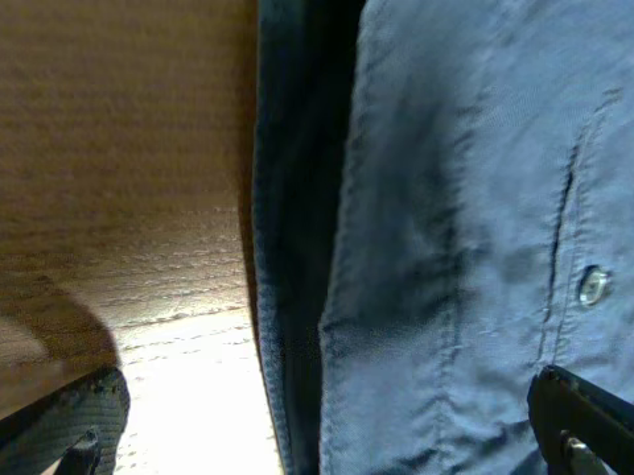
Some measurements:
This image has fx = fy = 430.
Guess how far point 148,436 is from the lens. 108 millimeters
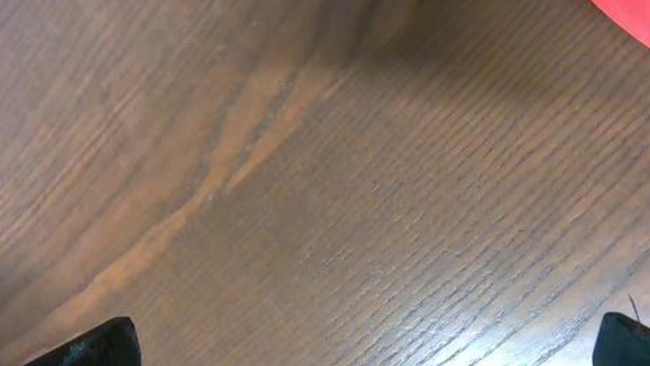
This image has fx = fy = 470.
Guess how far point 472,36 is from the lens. 216 millimeters
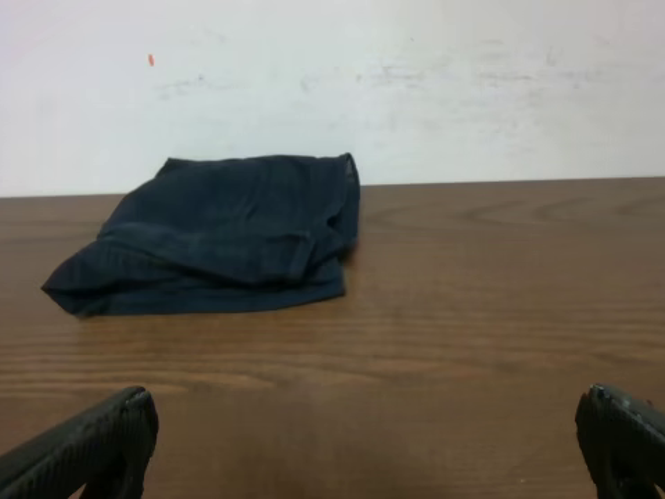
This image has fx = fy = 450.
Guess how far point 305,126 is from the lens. 571 millimeters
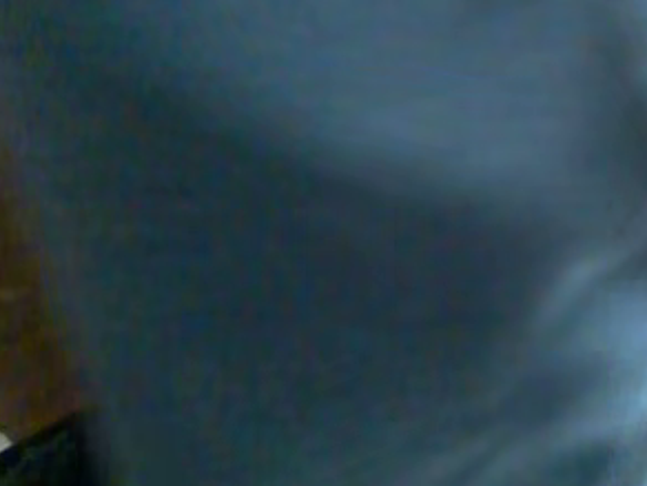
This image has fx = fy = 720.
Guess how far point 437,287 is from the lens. 121 millimeters
